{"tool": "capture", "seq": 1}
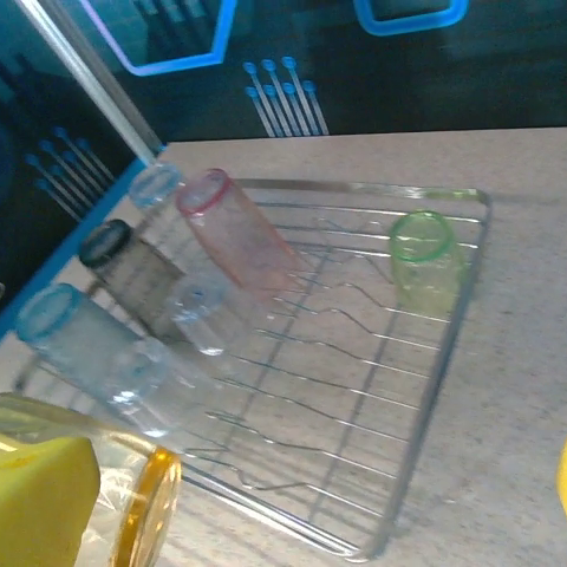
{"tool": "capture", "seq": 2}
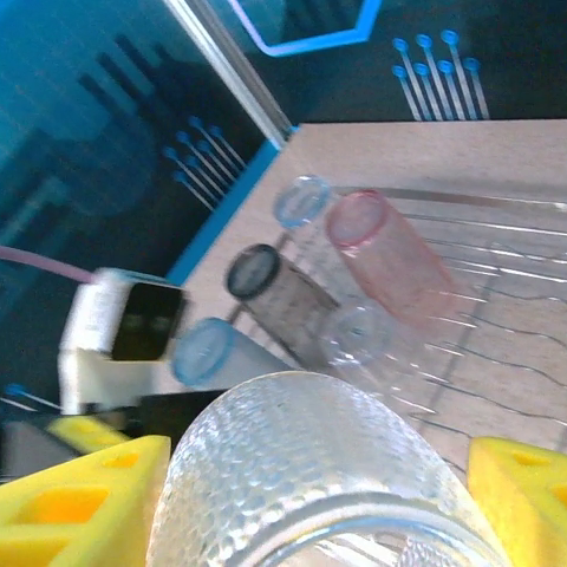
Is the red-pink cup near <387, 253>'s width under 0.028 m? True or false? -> false
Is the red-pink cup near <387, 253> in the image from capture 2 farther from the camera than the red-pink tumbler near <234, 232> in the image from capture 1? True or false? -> false
